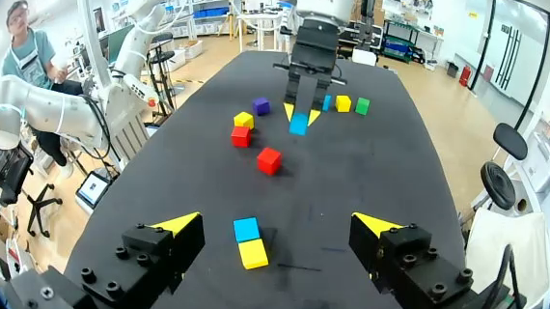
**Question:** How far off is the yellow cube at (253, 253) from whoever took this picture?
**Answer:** about 22.0 cm

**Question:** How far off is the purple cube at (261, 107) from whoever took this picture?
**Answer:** about 46.6 cm

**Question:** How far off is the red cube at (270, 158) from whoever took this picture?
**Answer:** about 33.6 cm

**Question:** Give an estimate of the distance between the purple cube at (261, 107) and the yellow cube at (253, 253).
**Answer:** about 32.8 cm

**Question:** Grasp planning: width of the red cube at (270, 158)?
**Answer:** about 3.9 cm

